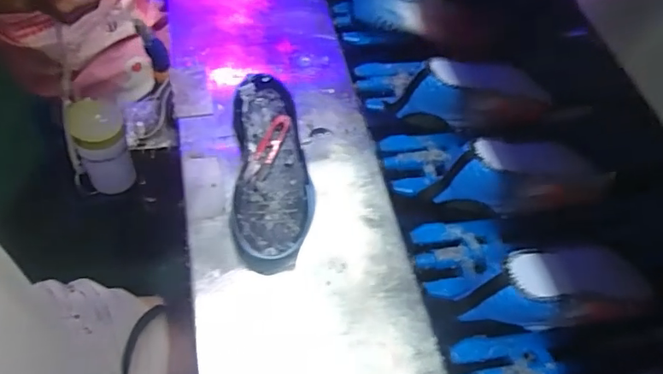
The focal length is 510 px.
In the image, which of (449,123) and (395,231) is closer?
(395,231)

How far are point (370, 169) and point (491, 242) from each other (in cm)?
17.4

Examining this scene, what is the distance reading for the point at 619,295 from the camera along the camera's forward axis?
1.860ft

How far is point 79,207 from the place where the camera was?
4.221 feet

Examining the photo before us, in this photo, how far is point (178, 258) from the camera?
128.8 centimetres

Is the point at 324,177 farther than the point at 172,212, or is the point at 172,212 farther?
the point at 172,212

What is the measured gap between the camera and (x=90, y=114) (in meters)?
0.677

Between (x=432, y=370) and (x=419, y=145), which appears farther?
(x=419, y=145)

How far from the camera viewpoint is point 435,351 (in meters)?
0.528

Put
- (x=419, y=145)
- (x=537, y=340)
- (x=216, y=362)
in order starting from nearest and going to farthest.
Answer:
(x=216, y=362), (x=537, y=340), (x=419, y=145)

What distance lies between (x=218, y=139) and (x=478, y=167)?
0.316 meters

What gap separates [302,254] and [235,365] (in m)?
0.135

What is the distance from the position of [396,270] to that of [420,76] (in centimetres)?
26.4

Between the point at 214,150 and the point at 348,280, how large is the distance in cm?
23.1

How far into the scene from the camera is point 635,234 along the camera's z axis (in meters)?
0.637

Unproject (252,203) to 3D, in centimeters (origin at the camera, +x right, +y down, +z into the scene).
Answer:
(-9.0, 1.8, 57.7)

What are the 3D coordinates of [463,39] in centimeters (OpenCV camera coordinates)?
(20.5, -22.9, 81.7)

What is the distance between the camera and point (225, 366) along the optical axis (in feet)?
1.639

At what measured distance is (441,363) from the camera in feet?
1.719

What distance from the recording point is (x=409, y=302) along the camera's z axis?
1.819 feet

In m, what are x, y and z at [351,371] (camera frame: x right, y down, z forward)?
(0.019, 0.180, 0.505)

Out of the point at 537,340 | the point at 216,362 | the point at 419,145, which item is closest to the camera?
the point at 216,362
